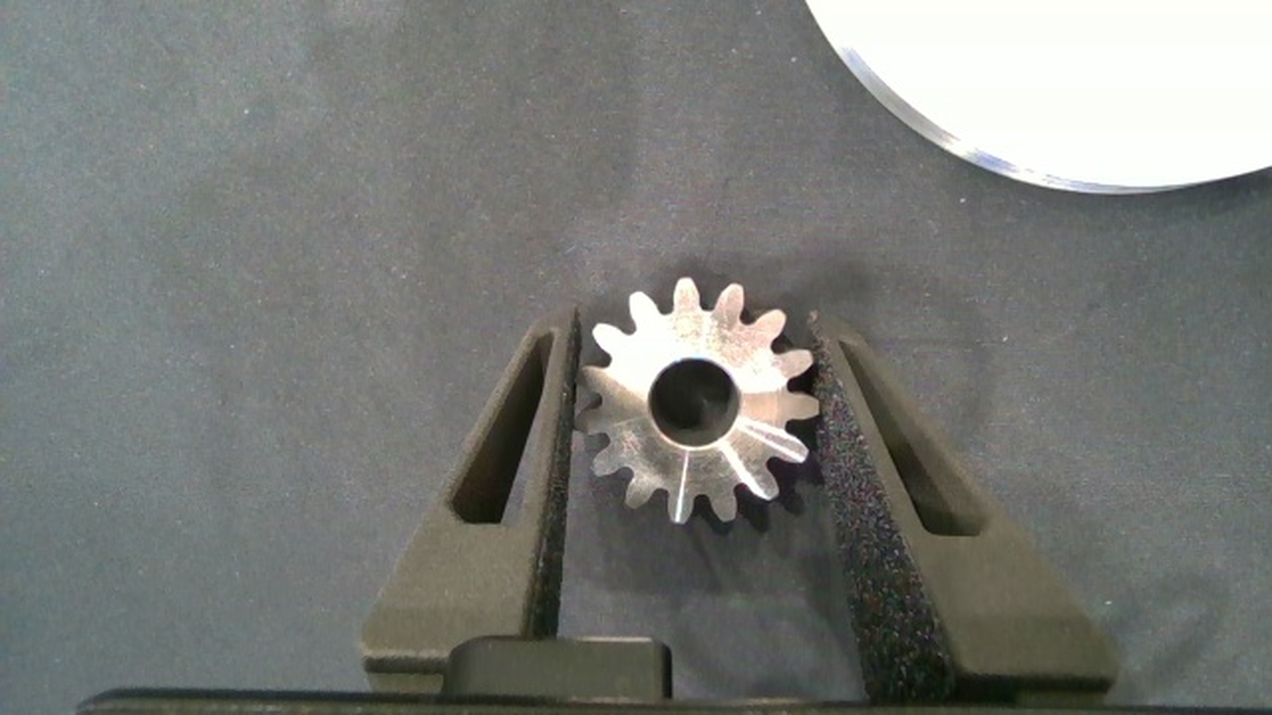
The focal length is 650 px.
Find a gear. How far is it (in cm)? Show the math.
Position in the image: (700, 406)
Edges: (600, 397), (818, 407)
Apparent size = sqrt((818 - 600)^2 + (407 - 397)^2) = 218 px
Actual size: about 3.9 cm
Depth = focal length * actual size / apparent size = 650 * 3.9 / 218 = 11.6 cm
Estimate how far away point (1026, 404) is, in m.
0.13
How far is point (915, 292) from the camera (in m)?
0.13
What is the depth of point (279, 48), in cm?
12.9
